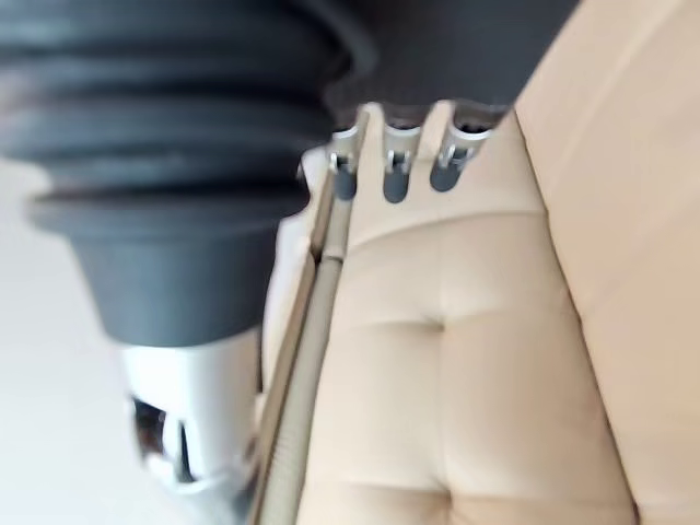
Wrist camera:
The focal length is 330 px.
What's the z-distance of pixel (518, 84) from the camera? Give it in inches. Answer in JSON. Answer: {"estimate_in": 2.9}
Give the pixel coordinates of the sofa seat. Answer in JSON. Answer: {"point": [461, 371]}
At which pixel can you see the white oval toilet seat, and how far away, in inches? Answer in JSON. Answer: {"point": null, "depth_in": null}
